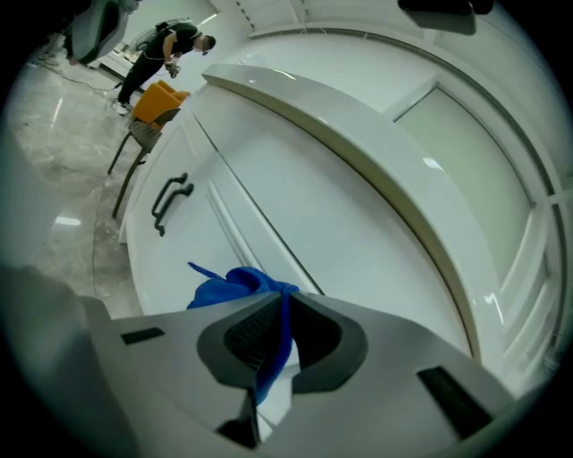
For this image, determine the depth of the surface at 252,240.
140 mm
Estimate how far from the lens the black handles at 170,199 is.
169 mm
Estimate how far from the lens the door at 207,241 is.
163 mm
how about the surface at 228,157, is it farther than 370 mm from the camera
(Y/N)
N
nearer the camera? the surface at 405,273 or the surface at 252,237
The surface at 405,273
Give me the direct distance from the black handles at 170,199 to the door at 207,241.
98 mm
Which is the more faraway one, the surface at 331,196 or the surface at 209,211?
The surface at 209,211
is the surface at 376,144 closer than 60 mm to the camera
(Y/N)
N
